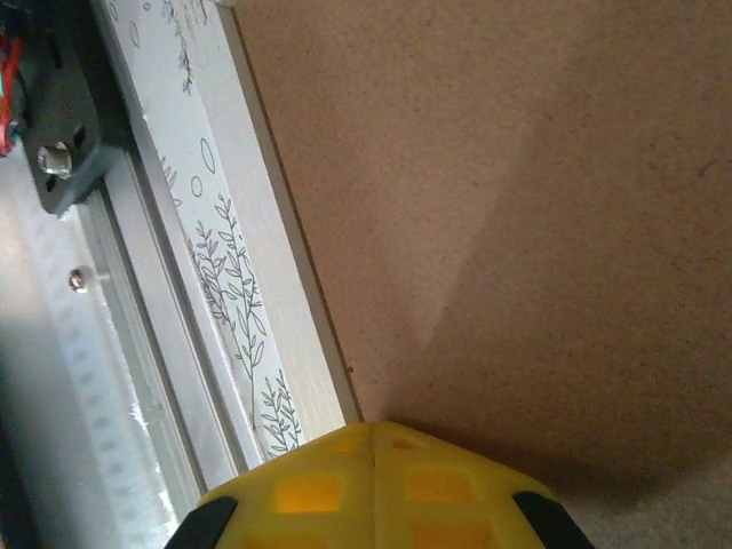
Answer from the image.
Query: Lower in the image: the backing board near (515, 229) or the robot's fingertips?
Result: the robot's fingertips
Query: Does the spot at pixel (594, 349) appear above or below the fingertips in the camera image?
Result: above
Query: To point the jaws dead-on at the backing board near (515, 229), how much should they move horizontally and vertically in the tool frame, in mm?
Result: 25 millimeters right, then 45 millimeters up
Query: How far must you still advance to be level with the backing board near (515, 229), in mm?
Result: 6 millimeters
